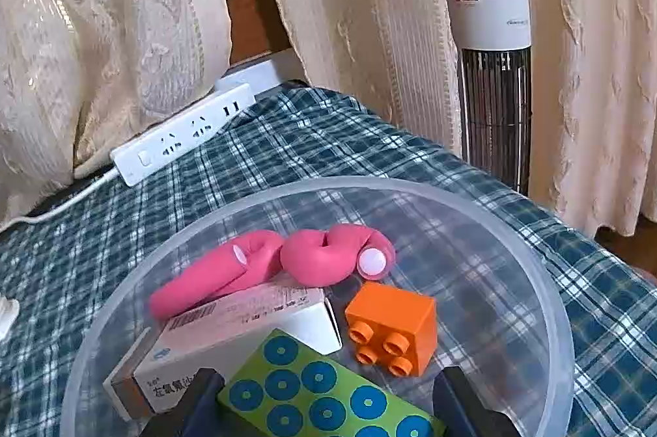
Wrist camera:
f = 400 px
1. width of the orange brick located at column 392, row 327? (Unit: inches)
1.5 in.
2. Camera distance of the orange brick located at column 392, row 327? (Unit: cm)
14.9 cm.
